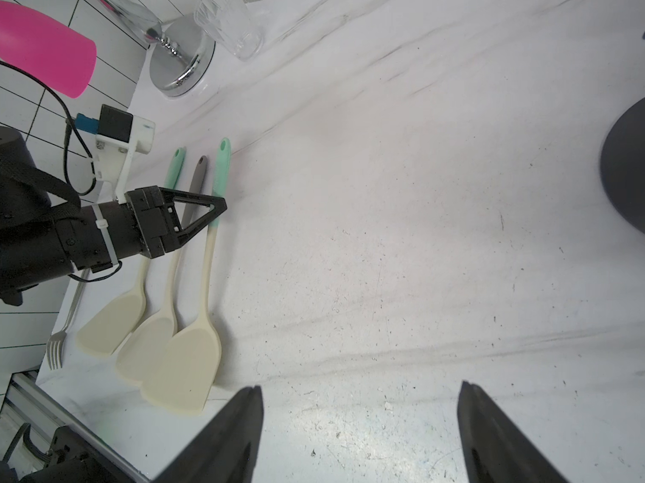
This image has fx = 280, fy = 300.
Is the tool tip left of the marble? Answer in JSON.
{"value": true}

Are my fingertips within 200 mm of the spatula near [175, 389]? Answer in JSON.
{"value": false}

The marble — how far ahead of the fingertips along the approach axis? (in millimeters) Answer in JSON.
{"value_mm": 195}

